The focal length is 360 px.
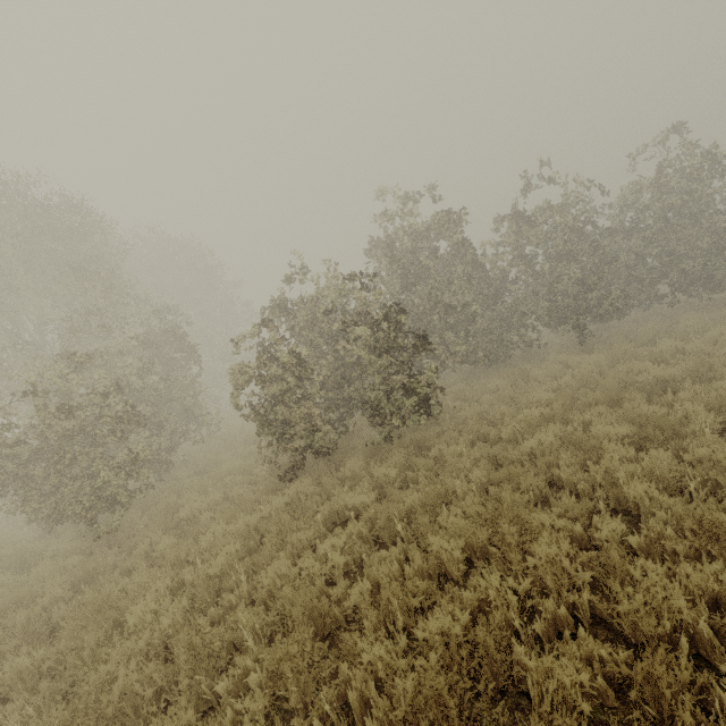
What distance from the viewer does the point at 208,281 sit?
29047 mm

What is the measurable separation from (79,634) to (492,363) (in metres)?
14.4

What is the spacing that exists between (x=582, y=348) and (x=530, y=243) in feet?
16.0

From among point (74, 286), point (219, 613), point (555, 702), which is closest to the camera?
point (555, 702)

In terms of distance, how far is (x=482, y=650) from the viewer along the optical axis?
127 inches

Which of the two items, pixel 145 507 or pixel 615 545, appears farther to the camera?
pixel 145 507

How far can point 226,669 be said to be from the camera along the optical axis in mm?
4305

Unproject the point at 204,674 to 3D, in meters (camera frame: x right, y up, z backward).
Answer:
(-1.74, -3.43, -4.00)

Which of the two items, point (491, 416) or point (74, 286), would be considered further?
point (74, 286)

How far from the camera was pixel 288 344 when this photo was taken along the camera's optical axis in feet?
37.9

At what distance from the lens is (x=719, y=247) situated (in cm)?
1371

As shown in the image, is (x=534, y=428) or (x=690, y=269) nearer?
(x=534, y=428)

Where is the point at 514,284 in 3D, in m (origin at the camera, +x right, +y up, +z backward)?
(5.84, 3.04, -13.99)

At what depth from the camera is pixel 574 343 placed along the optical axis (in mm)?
14555

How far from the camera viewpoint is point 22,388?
13258 millimetres

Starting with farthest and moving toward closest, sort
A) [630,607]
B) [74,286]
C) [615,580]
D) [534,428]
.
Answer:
[74,286] → [534,428] → [615,580] → [630,607]

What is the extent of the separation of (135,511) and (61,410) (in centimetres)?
394

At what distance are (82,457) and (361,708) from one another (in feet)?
27.8

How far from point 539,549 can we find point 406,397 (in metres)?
4.96

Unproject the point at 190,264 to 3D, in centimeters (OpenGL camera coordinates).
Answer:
(-1374, 779, -2883)

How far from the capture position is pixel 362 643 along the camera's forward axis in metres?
3.50

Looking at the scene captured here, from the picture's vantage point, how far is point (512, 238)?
1399cm

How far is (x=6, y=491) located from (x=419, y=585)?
10149 millimetres
